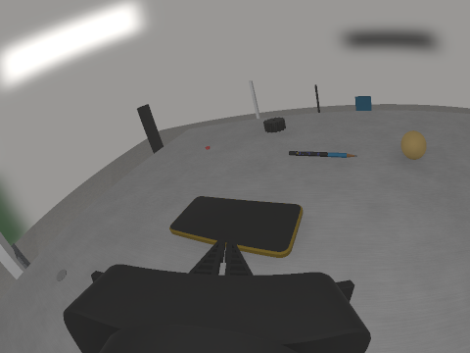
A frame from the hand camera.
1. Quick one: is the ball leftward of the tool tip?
no
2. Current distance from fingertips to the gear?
approx. 354 millimeters
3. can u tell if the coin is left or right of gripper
left
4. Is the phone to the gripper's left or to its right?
right
